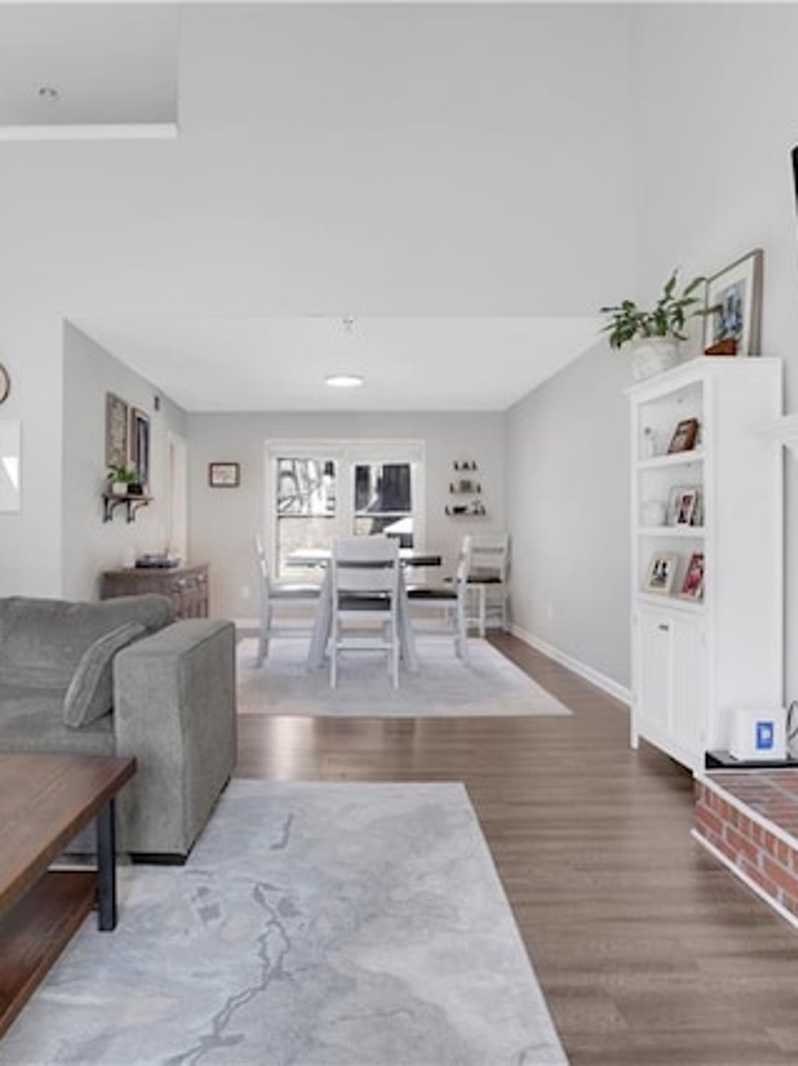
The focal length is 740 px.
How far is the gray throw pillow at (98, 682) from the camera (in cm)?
242.2
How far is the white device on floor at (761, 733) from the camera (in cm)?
264.6
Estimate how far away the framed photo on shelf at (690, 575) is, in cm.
319.3
